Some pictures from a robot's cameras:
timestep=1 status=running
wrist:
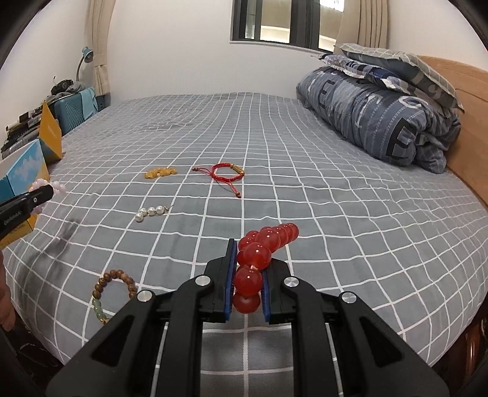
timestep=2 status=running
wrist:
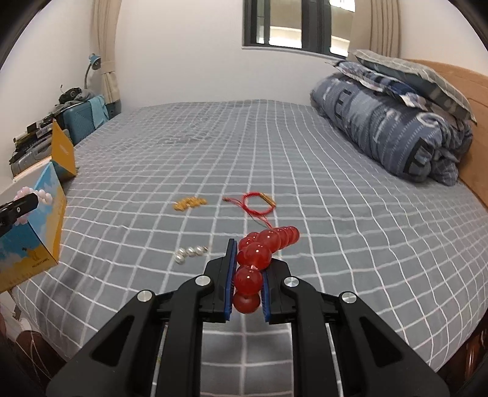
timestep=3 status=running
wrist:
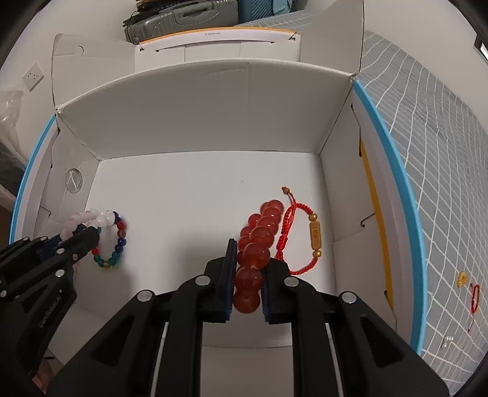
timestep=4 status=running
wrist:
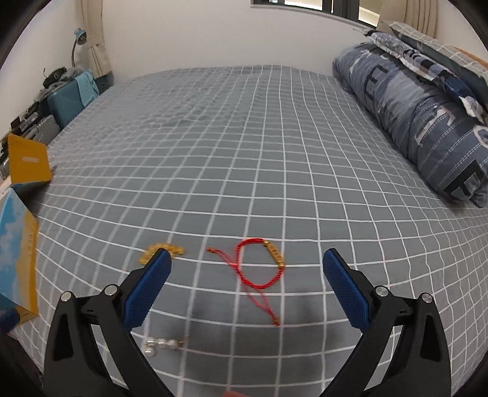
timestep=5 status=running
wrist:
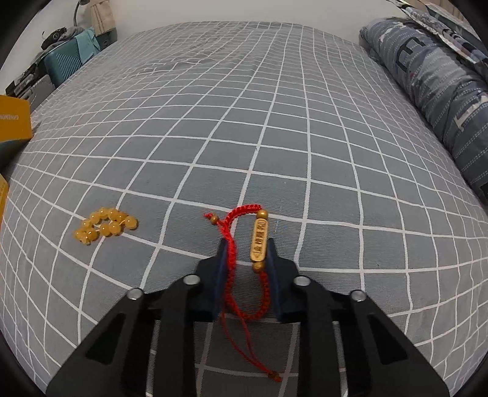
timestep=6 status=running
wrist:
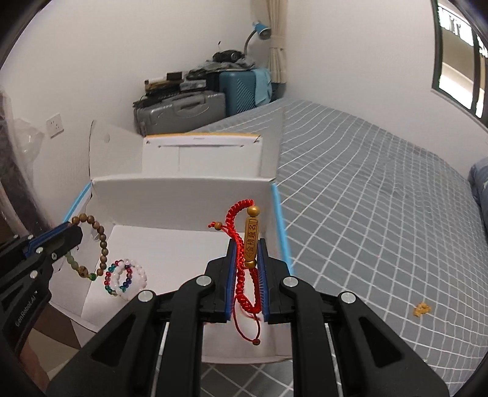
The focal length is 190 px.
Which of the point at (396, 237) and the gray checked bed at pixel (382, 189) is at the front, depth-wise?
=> the point at (396, 237)
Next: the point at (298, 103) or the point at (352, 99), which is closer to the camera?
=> the point at (352, 99)
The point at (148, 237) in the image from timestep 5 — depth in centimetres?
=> about 11.9 cm
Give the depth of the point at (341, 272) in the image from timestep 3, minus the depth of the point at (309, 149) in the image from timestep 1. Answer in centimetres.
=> -32.8 cm
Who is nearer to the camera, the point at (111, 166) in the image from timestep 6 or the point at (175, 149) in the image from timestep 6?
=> the point at (111, 166) in the image from timestep 6
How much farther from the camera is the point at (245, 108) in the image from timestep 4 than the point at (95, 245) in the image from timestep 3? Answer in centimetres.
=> 44.7 cm
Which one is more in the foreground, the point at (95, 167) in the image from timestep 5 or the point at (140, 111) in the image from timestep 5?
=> the point at (95, 167) in the image from timestep 5
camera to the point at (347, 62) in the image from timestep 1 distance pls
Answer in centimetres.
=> about 58.3 cm
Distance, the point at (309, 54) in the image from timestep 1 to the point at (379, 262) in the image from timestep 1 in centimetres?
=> about 129.4 cm
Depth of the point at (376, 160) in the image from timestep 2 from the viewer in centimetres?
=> about 60.4 cm
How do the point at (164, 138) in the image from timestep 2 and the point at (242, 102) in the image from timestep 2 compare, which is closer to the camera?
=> the point at (164, 138) in the image from timestep 2
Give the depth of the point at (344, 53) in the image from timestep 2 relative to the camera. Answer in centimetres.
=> about 93.5 cm
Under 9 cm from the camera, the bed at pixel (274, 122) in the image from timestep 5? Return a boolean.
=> false
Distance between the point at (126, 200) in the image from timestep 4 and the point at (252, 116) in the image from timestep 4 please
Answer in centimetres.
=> about 42.1 cm
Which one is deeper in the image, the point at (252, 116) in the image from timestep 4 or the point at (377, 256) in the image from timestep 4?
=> the point at (252, 116) in the image from timestep 4
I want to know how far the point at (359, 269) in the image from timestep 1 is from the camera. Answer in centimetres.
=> about 17.6 cm
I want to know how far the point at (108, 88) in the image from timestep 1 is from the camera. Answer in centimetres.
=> about 95.1 cm
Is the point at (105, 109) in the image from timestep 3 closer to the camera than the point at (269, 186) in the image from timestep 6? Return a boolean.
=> true
